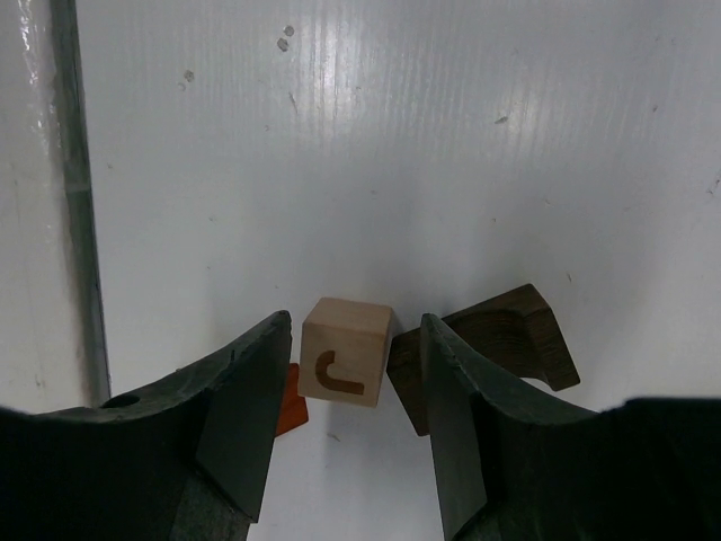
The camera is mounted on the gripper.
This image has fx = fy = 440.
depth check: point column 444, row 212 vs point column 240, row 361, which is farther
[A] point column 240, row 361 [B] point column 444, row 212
[B]
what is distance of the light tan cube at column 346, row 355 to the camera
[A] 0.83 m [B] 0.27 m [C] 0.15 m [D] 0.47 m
[C]
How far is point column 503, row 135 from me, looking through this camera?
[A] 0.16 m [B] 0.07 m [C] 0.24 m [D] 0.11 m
[A]
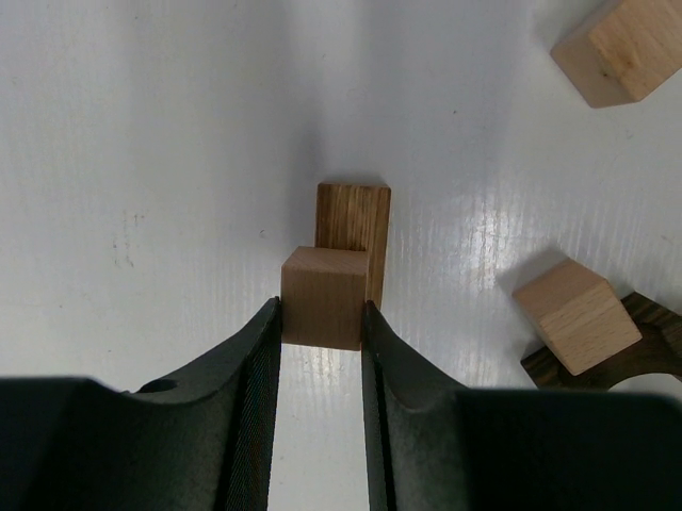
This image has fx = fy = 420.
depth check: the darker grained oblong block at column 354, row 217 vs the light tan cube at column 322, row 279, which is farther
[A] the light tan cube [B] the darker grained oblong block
[B]
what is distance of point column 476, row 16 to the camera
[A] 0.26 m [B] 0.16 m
[B]
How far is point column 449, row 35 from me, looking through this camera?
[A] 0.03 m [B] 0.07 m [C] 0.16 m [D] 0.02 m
[C]
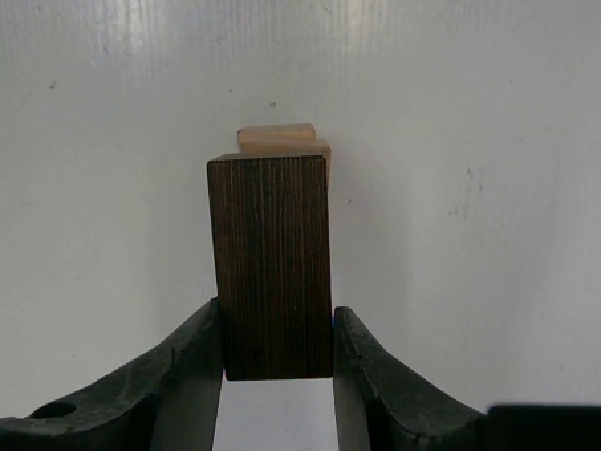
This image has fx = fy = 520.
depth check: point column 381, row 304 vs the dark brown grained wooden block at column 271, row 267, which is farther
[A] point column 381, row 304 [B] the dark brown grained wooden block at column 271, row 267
[A]
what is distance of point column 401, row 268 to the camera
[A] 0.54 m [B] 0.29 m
[B]
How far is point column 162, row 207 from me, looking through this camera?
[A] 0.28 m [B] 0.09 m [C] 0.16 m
[A]
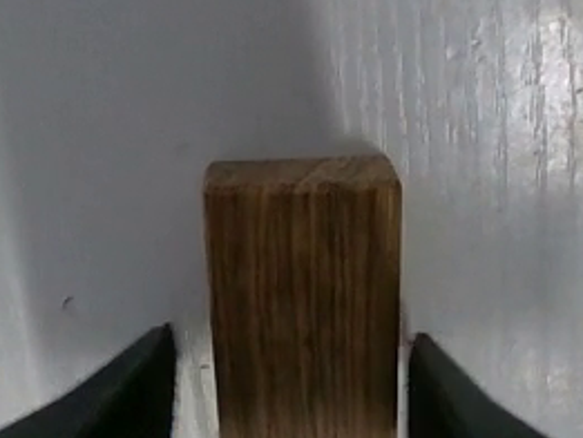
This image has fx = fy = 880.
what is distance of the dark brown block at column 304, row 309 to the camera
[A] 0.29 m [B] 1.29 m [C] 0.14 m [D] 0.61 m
[C]
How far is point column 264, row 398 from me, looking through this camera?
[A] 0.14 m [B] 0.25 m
[A]
